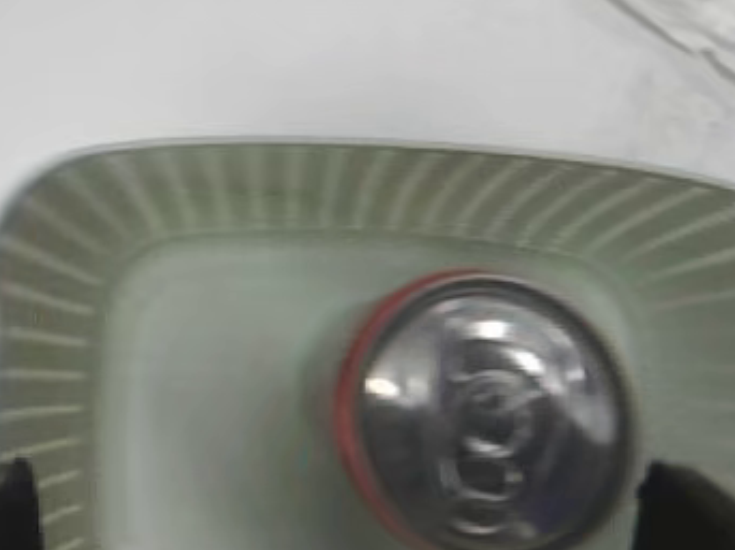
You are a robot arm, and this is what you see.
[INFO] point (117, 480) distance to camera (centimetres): 34
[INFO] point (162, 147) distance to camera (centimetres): 27
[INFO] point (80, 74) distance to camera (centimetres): 35
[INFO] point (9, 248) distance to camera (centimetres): 27
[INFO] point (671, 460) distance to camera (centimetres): 34
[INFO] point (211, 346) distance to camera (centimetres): 34
